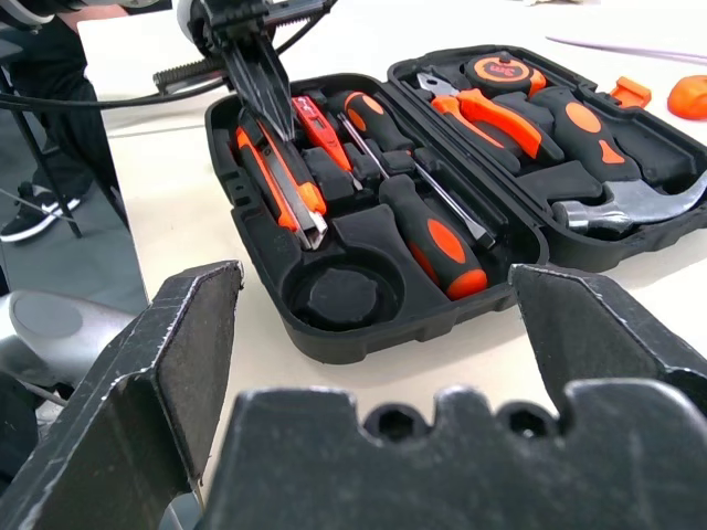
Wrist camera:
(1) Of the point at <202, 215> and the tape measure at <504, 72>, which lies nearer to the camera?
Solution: The point at <202, 215>
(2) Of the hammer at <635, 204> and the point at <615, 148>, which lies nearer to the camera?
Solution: The hammer at <635, 204>
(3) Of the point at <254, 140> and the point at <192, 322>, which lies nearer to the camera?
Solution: The point at <192, 322>
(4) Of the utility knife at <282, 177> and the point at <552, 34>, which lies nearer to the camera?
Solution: The utility knife at <282, 177>
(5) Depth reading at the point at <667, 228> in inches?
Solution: 9.0 inches
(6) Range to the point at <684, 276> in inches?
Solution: 9.4 inches
